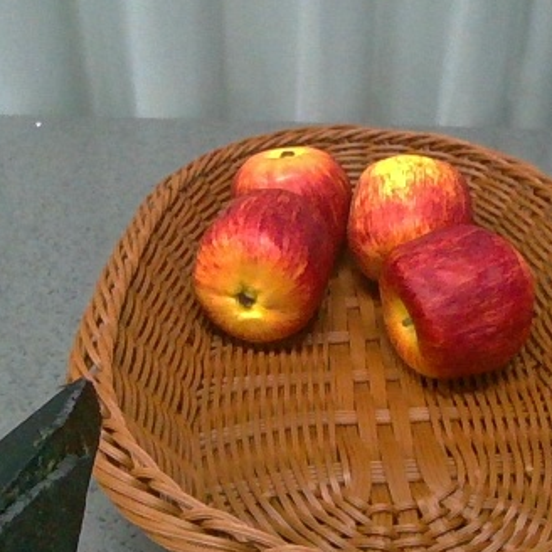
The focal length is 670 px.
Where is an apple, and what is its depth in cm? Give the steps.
Position in the image: (455, 285)
Opposite edges: (382, 314), (533, 288)
Apparent span = √((533 − 382)² + (314 − 288)²) = 153 px
Physical span ≈ 6.9 cm
Depth = focal length × physical span / apparent span = 670 × 6.9 / 153 = 30.2 cm
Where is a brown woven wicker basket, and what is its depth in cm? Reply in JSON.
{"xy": [384, 504], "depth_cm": 25.8}
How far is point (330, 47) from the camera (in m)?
0.65
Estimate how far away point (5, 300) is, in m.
0.39
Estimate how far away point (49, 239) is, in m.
0.45
